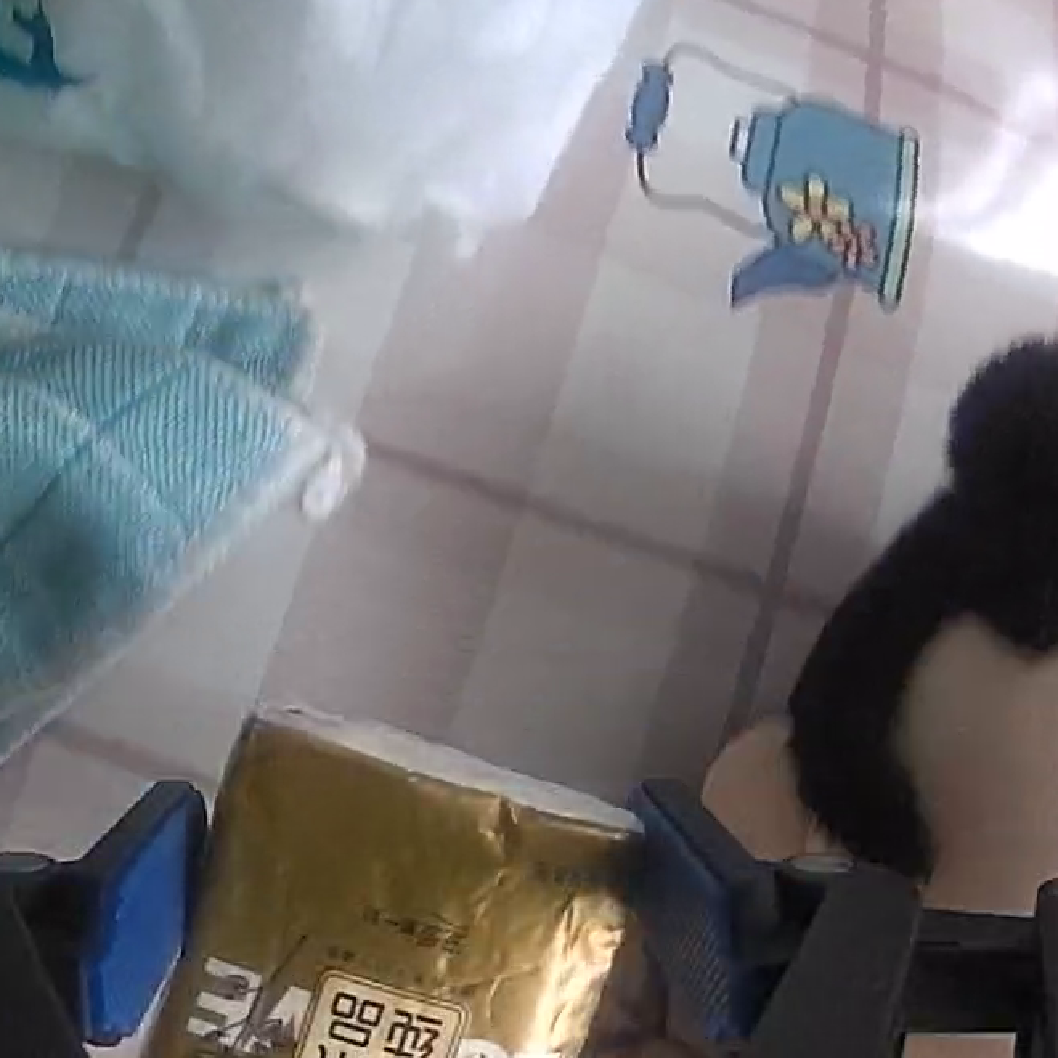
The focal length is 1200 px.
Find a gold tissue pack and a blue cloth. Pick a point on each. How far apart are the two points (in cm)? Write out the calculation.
Gold tissue pack: pixel (408, 928), depth: about 13.0 cm
Blue cloth: pixel (52, 443), depth: about 22.0 cm
Gap across the image: about 9.4 cm
Depth gap = 22.0 - 13.0 = 9.0 cm
Distance = sqrt(gap across the image^2 + depth gap^2) = sqrt(9.4^2 + 9.0^2) = 13.0 cm
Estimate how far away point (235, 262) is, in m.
0.248
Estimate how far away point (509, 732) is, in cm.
23.7
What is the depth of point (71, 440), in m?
0.220
